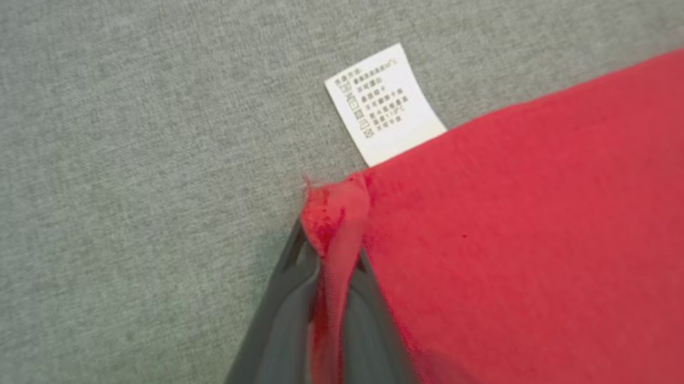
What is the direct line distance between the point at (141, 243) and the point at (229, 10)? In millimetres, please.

It's about 82 mm.

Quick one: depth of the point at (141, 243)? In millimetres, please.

97 mm or so.

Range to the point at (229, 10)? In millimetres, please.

Approximately 114 mm.

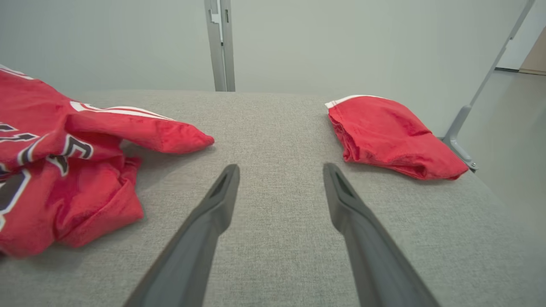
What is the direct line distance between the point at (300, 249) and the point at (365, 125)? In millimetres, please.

It's about 192 mm.

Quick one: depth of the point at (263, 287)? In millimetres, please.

166 mm or so.

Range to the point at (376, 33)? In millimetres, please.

Approximately 684 mm.

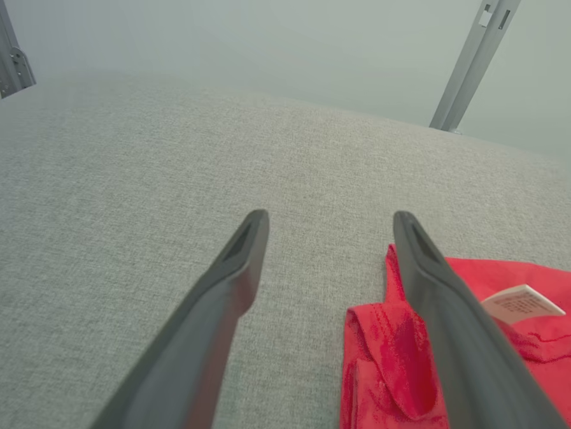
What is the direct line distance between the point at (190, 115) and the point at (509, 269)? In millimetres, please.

It's about 320 mm.

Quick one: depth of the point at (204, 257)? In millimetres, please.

203 mm or so.

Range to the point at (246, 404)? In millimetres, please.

Approximately 151 mm.

